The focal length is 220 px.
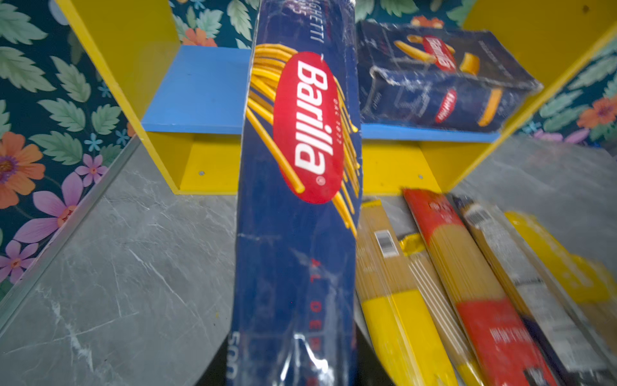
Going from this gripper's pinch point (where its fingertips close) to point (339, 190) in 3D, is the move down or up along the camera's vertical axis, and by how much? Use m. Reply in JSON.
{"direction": "up", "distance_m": 0.053}

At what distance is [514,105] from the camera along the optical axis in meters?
0.267

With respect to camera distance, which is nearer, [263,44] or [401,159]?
[263,44]

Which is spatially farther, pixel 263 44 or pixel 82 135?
pixel 82 135

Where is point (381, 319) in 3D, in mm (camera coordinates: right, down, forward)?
(110, 149, 276)

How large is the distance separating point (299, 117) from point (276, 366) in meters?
0.085

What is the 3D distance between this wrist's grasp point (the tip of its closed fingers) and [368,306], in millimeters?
237

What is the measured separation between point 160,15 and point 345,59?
0.333 meters

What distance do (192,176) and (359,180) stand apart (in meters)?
0.367

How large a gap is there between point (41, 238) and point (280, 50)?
1.634 ft

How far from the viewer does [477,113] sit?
0.883 feet

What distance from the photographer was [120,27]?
9.06 inches

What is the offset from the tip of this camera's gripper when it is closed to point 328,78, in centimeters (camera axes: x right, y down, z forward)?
(1.8, -10.9, 1.9)

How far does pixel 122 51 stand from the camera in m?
0.234

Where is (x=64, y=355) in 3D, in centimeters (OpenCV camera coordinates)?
(-27.2, 17.7, 25.2)

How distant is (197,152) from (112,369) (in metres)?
0.318

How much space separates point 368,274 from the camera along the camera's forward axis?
305mm

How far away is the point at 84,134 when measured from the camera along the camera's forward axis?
0.404 meters

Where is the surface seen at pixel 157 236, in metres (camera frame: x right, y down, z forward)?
(-0.217, 0.060, 0.340)

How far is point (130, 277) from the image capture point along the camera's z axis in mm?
304

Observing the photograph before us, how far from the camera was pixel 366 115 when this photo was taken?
0.927 ft

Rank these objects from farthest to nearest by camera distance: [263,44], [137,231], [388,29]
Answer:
[137,231]
[388,29]
[263,44]

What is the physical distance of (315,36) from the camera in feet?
0.408

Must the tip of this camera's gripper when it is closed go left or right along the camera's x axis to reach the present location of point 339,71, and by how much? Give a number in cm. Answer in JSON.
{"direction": "right", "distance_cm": 2.5}

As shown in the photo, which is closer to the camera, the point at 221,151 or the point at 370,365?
the point at 370,365

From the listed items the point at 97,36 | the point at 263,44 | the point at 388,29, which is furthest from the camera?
the point at 388,29

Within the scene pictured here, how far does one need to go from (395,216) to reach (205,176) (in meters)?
0.353
